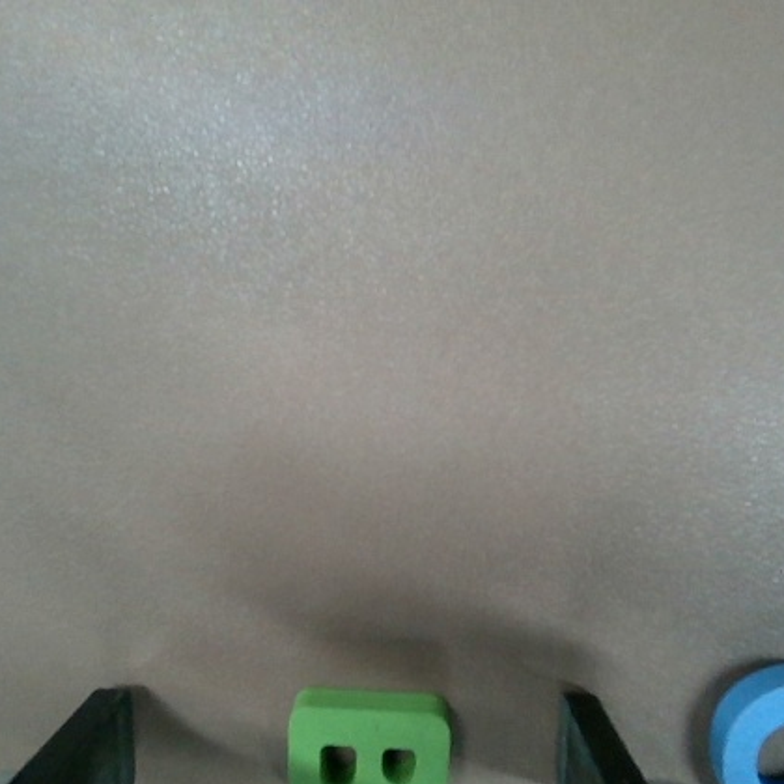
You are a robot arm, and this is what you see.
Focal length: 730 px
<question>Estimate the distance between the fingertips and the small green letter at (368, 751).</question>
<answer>Approx. 28 mm.</answer>
